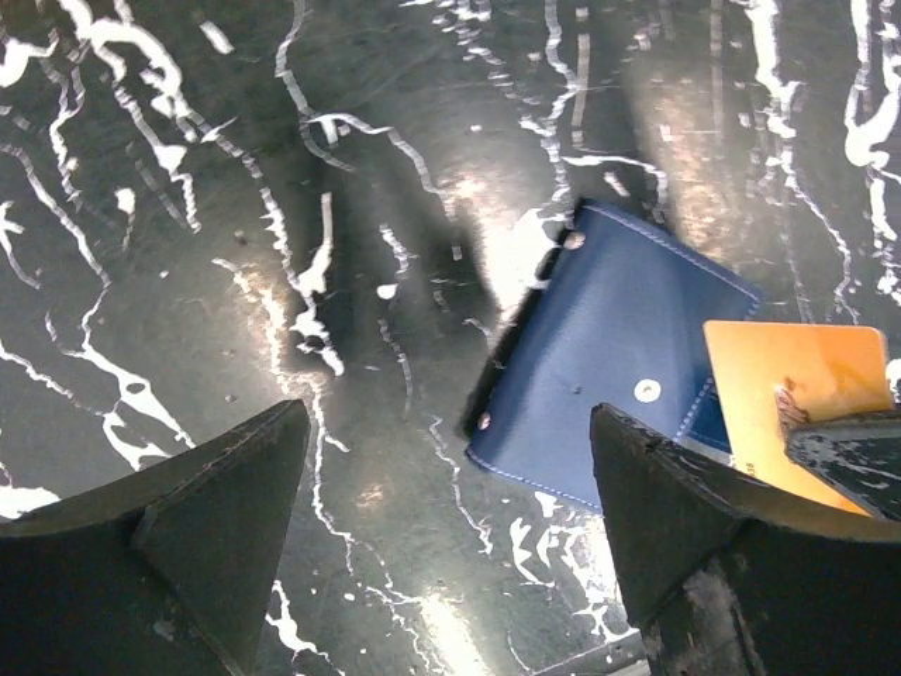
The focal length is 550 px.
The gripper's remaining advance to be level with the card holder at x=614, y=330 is forty-eight millimetres.
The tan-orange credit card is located one hundred six millimetres from the end effector's fingertips.
